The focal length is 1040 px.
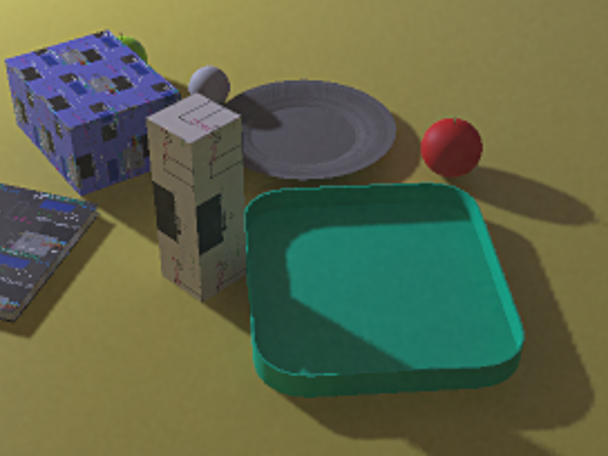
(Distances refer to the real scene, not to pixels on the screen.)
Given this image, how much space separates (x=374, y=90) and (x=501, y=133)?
0.650 feet

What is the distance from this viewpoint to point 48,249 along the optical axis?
1.181m

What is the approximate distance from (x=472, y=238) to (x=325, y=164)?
224 mm

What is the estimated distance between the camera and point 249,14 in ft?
5.512

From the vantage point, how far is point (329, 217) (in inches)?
49.34

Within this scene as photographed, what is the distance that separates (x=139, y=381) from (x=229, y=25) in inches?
30.41

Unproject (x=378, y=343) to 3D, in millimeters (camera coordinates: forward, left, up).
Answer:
(1084, -78, -120)

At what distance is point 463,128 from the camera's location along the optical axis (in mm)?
1291

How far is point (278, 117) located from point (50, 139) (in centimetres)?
31.2

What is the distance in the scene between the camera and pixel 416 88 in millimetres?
1502

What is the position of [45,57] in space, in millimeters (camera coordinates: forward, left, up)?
(1360, 337, 223)

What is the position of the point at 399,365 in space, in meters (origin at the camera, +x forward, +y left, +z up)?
(1.058, -0.097, -0.140)

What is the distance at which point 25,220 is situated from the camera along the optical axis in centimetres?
122.3

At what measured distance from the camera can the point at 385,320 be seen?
1.111m

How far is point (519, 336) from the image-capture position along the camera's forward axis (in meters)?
1.070

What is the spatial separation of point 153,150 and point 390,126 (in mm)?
429

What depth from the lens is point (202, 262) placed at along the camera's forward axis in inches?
43.37
